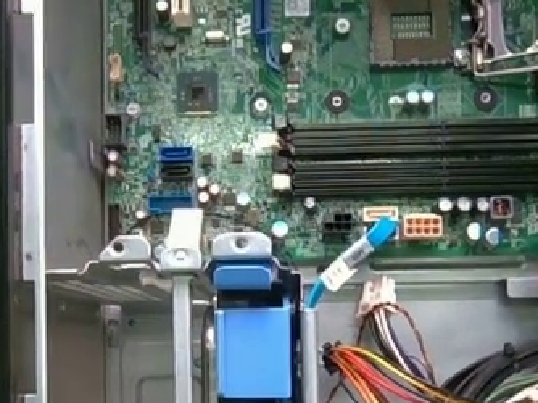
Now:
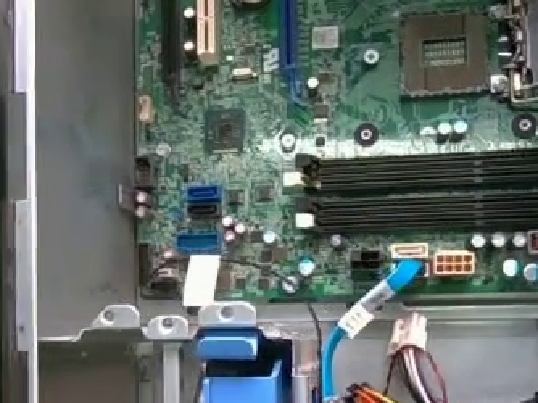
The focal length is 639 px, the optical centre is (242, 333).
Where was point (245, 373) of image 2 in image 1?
[258, 304]
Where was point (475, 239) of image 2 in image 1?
[443, 203]
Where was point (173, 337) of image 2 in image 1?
[186, 269]
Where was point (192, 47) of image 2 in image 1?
[165, 7]
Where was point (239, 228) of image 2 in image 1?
[213, 189]
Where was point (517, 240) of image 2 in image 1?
[481, 205]
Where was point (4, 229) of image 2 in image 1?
[10, 153]
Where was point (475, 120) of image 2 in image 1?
[440, 91]
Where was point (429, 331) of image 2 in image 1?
[397, 293]
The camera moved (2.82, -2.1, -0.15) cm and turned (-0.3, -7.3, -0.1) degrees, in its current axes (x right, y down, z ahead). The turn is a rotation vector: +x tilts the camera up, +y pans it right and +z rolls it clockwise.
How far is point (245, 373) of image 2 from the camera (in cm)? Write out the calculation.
In image 1: (258, 304)
Lens distortion: small
Without the rotation = (258, 304) rotated by (0.3, 7.3, 0.1) degrees = (340, 300)
Parallax in x = 340 - 245 = 95 px
Pixels from centre = 340 - 242 = 98 px
Depth = (focal length * move right - pixels from centre * move ahead) / parallax = (639 * 2.82 - 98 * (-0.15)) / 95 = (1801.98 - (-14.7)) / 95 = 1816.68 / 95 = 19.1 cm
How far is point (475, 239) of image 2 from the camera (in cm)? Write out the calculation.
In image 1: (443, 203)
Lens distortion: small
Without the rotation = (443, 203) rotated by (0.3, 7.3, 0.1) degrees = (537, 193)
Parallax in x = 537 - 475 = 62 px
Pixels from centre = 537 - 242 = 295 px
Depth = (focal length * move right - pixels from centre * move ahead) / parallax = (639 * 2.82 - 295 * (-0.15)) / 62 = (1801.98 - (-44.25)) / 62 = 1846.23 / 62 = 29.8 cm
